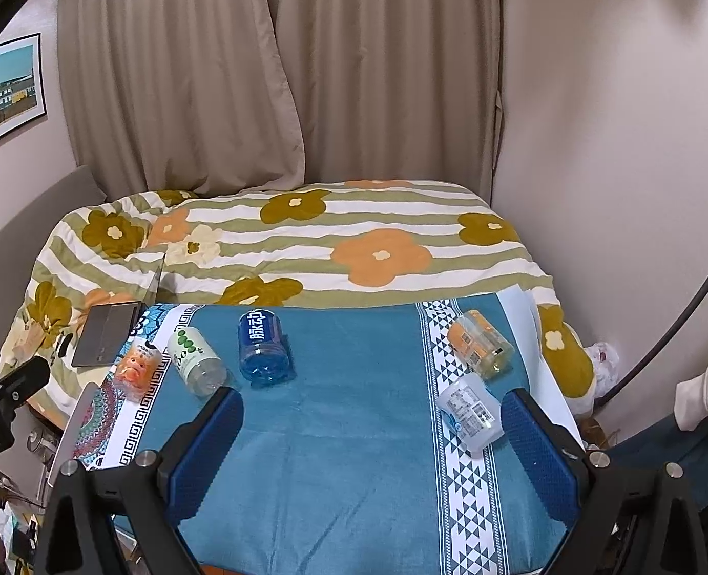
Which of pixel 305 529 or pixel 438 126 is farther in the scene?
pixel 438 126

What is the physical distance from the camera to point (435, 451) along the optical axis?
0.320 meters

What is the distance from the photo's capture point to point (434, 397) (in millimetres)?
377

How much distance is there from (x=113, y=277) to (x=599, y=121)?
1.698 metres

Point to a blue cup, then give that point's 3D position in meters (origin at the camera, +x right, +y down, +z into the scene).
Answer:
(263, 346), at (-0.114, 0.073, 0.379)

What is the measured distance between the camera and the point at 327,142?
1.383 meters

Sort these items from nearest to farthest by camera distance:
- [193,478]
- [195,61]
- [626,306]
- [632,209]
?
[193,478]
[632,209]
[626,306]
[195,61]

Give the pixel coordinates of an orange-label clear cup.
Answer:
[480, 345]

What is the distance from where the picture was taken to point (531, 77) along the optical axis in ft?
2.896

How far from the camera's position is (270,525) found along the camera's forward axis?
0.259 m

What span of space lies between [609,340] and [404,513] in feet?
2.605

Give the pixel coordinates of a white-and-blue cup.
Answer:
(471, 416)

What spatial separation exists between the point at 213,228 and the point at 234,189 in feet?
1.376

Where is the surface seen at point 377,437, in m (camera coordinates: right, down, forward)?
(0.026, 0.176, 0.341)

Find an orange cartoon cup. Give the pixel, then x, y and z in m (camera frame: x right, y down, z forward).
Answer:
(136, 367), at (-0.319, 0.111, 0.368)

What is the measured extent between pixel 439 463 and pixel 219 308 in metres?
0.437

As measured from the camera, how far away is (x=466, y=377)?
329 millimetres

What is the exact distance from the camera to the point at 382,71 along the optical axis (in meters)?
1.156

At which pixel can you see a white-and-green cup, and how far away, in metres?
[195,359], 0.365 metres

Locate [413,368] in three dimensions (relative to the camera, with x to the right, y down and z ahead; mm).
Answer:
(80, 110, 416)

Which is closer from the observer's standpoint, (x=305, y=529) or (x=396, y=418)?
(x=305, y=529)

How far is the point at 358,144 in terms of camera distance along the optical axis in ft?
4.606
